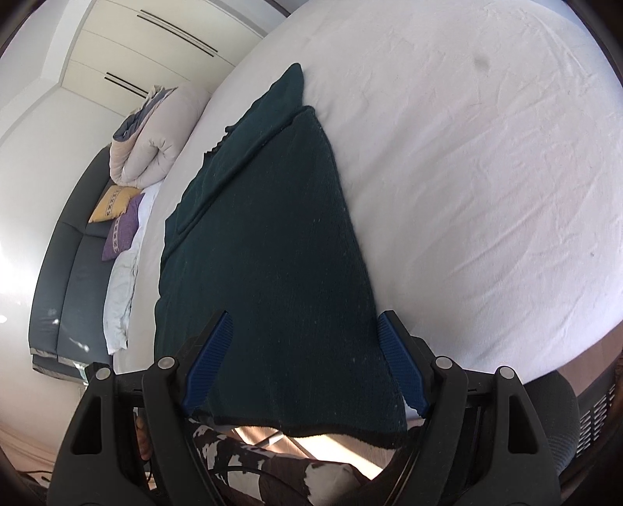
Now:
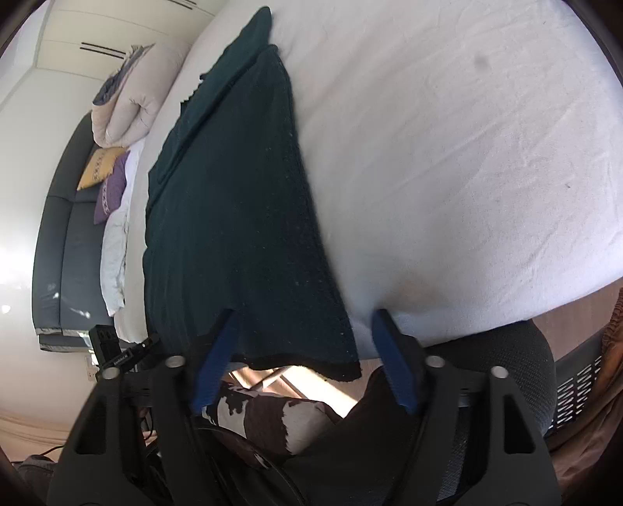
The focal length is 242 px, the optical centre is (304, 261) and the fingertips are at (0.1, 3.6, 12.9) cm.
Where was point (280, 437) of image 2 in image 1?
[301, 497]
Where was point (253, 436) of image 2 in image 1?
[269, 496]
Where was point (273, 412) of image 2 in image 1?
[293, 474]
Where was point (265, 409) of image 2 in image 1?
[284, 470]
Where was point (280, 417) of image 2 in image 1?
[302, 478]
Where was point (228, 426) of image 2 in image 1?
[241, 486]
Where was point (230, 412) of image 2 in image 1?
[243, 471]
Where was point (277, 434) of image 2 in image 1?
[297, 495]
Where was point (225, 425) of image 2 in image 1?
[237, 485]
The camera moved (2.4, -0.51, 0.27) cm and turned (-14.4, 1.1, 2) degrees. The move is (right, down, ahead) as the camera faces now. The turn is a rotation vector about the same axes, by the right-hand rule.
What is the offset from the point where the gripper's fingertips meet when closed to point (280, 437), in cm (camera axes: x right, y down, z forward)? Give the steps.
In image 1: (301, 497)
Lens distortion: too large to triangulate
Depth by eye ≈ 19.5 cm
Right of the camera ≈ -2.5 cm
Down from the camera ≈ 17.8 cm
Offset = (right, down, depth) − fingertips = (-2.5, 17.8, 19.5) − (0.1, 3.6, 12.9) = (-2.6, 14.2, 6.6) cm
Between the fingers? no
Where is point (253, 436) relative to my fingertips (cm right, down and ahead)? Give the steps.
In image 1: (269, 496)
Lens distortion: too large to triangulate
Depth by eye ≈ 22.0 cm
Right of the camera ≈ -6.0 cm
Down from the camera ≈ 20.3 cm
Offset = (right, down, depth) − fingertips = (-6.0, 20.3, 22.0) − (0.1, 3.6, 12.9) = (-6.1, 16.7, 9.1) cm
Between the fingers? no
